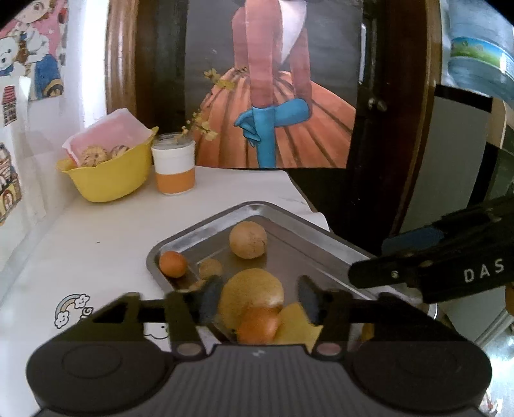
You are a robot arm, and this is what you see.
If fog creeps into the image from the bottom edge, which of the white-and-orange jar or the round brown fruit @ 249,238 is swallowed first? The round brown fruit.
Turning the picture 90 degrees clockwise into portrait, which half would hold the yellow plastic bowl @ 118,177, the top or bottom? Top.
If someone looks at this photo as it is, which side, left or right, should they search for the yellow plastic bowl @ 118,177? Left.
